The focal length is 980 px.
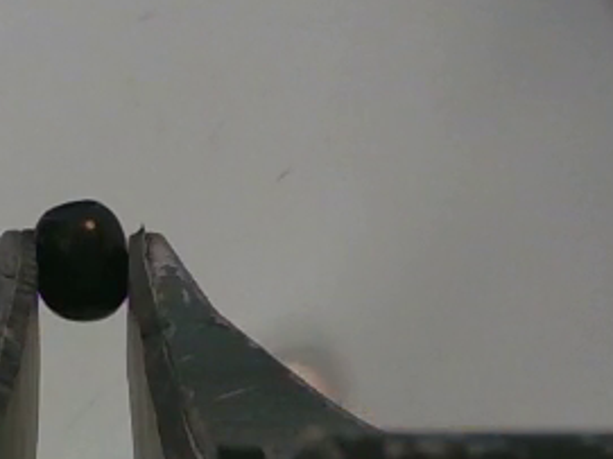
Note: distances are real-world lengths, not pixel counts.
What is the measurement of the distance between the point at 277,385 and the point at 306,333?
40.7cm

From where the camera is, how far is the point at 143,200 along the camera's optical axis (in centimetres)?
46.5

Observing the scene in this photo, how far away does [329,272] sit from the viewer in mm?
505

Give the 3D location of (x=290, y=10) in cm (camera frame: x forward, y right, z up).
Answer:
(51.4, -0.9, 11.5)

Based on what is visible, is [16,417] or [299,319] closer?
[16,417]

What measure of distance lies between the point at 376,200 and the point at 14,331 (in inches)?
16.89

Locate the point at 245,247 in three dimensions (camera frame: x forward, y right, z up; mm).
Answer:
(486, -31, -9)

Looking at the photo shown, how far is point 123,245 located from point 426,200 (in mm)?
401

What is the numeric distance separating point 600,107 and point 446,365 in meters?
0.181

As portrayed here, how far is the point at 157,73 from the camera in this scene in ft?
1.561

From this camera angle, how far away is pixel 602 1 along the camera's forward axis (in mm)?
608

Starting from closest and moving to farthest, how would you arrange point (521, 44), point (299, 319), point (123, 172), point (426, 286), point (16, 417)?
point (16, 417) → point (123, 172) → point (299, 319) → point (426, 286) → point (521, 44)

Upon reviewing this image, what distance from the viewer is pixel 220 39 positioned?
1.618 ft

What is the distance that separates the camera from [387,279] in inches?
20.44

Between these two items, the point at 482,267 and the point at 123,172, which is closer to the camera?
the point at 123,172

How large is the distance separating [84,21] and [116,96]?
4.0 cm

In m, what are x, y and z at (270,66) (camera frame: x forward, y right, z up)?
(0.504, -0.020, 0.084)

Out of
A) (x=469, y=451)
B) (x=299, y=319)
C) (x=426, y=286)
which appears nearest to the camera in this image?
(x=469, y=451)

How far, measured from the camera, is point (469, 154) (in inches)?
21.72

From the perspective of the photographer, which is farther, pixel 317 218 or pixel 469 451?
pixel 317 218

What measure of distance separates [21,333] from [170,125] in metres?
0.383

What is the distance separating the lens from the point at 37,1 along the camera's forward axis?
0.451 m

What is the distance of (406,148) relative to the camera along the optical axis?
1.752ft
